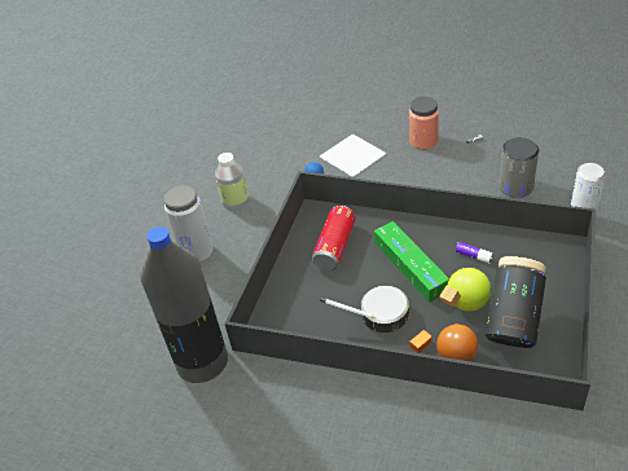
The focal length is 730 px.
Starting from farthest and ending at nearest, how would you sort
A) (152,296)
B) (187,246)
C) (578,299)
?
(187,246) > (578,299) > (152,296)

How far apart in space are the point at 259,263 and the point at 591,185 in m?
0.64

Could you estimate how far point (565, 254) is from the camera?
137.0 cm

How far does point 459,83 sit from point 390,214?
51.0 centimetres

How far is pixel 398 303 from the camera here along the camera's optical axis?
4.222 feet

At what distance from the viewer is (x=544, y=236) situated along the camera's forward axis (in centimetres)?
140.9

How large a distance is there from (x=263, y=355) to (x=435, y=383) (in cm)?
30.2

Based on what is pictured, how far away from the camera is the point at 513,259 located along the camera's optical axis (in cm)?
119.9

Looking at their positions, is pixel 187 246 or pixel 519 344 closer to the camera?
pixel 519 344

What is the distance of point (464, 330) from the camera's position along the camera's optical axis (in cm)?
119.1

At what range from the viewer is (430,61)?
1.89m

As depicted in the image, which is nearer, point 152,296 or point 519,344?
point 152,296

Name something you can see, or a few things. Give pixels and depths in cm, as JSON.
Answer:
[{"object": "jar", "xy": [424, 122], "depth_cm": 157.9}, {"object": "can", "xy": [333, 238], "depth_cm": 139.3}]

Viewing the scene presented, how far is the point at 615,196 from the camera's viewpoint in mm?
1471

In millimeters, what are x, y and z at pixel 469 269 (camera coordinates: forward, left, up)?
(1270, -275, -61)

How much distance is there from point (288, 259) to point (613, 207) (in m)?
0.68

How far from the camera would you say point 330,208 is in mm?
1527

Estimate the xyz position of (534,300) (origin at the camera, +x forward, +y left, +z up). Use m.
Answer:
(1.177, -0.364, -0.109)
